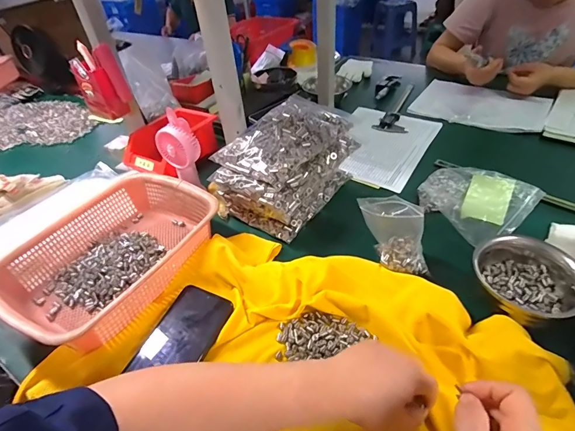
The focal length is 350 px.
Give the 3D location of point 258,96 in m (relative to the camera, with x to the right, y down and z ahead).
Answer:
(-0.083, -0.342, 1.006)

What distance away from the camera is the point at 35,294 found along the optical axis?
517 millimetres

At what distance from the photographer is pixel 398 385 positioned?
316 mm

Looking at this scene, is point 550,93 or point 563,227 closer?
point 563,227

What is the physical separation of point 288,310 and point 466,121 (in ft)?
2.139

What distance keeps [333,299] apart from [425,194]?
0.290m

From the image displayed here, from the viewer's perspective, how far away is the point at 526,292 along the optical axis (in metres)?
0.450

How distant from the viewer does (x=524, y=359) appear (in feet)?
1.169

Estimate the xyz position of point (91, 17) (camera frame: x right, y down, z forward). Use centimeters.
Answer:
(-33.6, -34.0, 60.2)

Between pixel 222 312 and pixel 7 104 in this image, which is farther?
pixel 7 104

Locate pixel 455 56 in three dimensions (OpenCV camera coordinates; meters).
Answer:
(0.512, -0.485, 1.072)

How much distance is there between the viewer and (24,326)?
396mm

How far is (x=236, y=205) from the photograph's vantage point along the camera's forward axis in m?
0.613

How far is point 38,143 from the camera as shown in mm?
936

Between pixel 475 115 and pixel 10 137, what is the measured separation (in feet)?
4.007

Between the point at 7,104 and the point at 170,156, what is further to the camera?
the point at 7,104

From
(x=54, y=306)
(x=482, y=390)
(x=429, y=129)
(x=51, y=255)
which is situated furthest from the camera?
(x=429, y=129)

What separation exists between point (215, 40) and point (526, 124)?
0.706m

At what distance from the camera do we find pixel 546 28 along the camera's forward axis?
94.7cm

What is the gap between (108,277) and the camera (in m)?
0.509

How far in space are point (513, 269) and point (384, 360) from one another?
0.270 m

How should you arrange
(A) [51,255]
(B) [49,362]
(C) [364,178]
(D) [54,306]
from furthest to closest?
(C) [364,178] > (A) [51,255] > (D) [54,306] > (B) [49,362]

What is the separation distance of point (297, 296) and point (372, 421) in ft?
0.618
